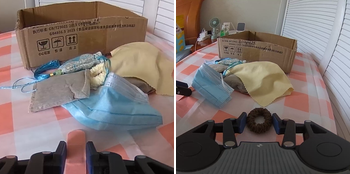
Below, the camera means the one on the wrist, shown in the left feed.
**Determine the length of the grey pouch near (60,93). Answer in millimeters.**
about 83 mm

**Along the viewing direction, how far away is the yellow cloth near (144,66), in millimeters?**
about 233 mm

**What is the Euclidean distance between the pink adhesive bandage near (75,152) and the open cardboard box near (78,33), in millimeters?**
about 197 mm

